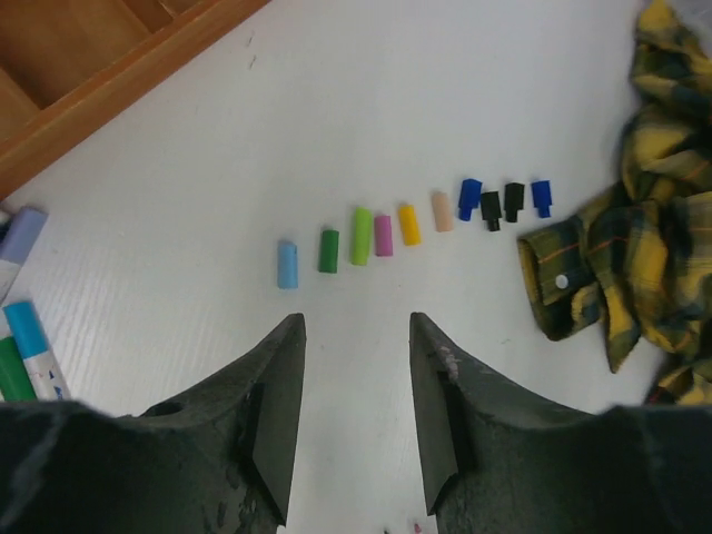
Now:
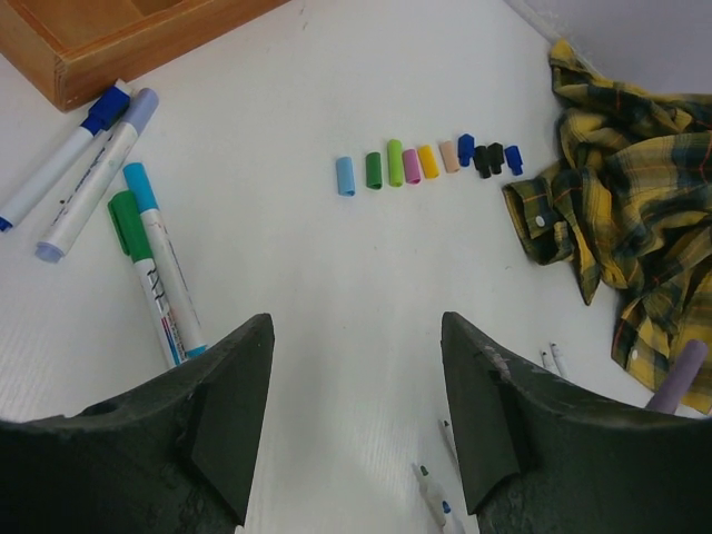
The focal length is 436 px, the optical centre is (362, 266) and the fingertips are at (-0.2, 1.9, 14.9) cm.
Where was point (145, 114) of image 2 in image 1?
[26, 238]
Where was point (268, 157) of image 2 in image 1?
[187, 257]
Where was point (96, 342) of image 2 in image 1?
out of view
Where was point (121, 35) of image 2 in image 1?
out of view
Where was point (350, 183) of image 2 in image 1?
[293, 275]
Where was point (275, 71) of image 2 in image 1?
[203, 138]
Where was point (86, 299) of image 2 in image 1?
out of view
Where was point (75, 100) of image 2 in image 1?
out of view
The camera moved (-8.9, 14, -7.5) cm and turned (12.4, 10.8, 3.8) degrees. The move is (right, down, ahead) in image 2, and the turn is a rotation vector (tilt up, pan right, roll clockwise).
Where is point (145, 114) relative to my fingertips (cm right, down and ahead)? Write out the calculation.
In image 1: (26, 238)
Lens distortion: small
Corrected for the turn = (26, 238) rotated by (-12.4, -10.8, -3.8) degrees = (-135, 367)
Shift in x = -135 - 145 = -280 px
Pixels from centre = -135 - 362 = -497 px
Depth = (focal length * move right - pixels from centre * move ahead) / shift = (436 * (-8.9) - (-497) * (-7.5)) / (-280) = (-3880.4 - 3727.5) / (-280) = -7607.9 / (-280) = 27.2 cm
Right of the camera: about -13.8 cm
Down from the camera: about -9.6 cm
From the fingertips = (right, down, depth) - fingertips = (-13.8, -9.6, 27.2) - (-0.2, 1.9, 14.9) = (-13.6, -11.5, 12.3) cm
Between the fingers? no
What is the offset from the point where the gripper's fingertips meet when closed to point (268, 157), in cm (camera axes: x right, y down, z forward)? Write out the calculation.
In image 1: (187, 257)
Lens distortion: small
Corrected for the turn = (187, 257) rotated by (-12.4, -10.8, -3.8) degrees = (80, 373)
Shift in y = 373 - 157 = 216 px
Pixels from centre = 373 - 266 = 107 px
Depth = (focal length * move down - pixels from centre * move ahead) / shift = (436 * 14 - 107 * (-7.5)) / 216 = (6104 - (-802.5)) / 216 = 6906.5 / 216 = 32.0 cm
Right of the camera = (x - centre x) * depth / focal length = (268 - 362) * 32.0 / 436 = -6.9 cm
Down from the camera = (y - centre y) * depth / focal length = (157 - 266) * 32.0 / 436 = -8.0 cm
From the fingertips = (right, down, depth) - fingertips = (-6.9, -8.0, 32.0) - (-0.2, 1.9, 14.9) = (-6.7, -9.9, 17.1) cm
Between the fingers? no
